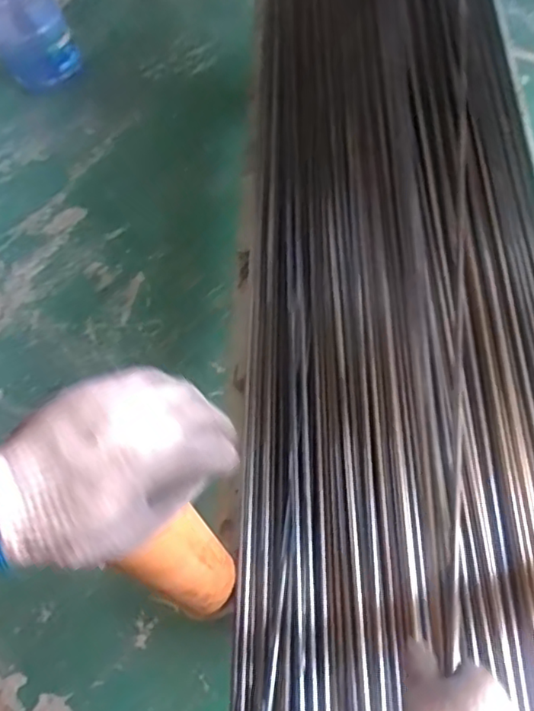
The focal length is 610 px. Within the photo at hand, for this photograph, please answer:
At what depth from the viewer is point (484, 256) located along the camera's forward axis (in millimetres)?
964

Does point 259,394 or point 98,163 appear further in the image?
point 98,163

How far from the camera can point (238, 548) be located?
34.52 inches

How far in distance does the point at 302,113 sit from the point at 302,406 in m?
0.630

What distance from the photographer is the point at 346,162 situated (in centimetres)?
113.9

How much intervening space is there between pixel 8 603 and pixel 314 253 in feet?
3.544

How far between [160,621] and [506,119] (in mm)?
1295

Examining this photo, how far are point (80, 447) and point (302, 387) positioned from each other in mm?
605

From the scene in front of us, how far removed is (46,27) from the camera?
2199 millimetres

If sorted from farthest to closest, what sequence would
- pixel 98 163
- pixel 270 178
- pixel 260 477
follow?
pixel 98 163, pixel 270 178, pixel 260 477

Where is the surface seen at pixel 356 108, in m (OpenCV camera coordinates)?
(0.179, -0.474, 1.188)

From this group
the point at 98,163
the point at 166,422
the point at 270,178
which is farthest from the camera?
the point at 98,163

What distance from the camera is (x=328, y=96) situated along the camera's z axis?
1.222 m

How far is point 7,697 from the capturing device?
138.7cm

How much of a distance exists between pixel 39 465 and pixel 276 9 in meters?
1.337

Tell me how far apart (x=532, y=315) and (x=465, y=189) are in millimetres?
267

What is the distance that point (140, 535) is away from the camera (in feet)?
1.304

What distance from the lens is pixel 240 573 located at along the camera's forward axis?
842 millimetres

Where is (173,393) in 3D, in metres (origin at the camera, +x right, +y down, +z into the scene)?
(-0.060, 0.026, 0.415)

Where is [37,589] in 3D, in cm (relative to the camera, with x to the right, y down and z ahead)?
(-51.6, 54.1, 145.5)

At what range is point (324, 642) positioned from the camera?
764 millimetres

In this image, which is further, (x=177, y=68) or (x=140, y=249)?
(x=177, y=68)

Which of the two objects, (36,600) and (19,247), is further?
(19,247)
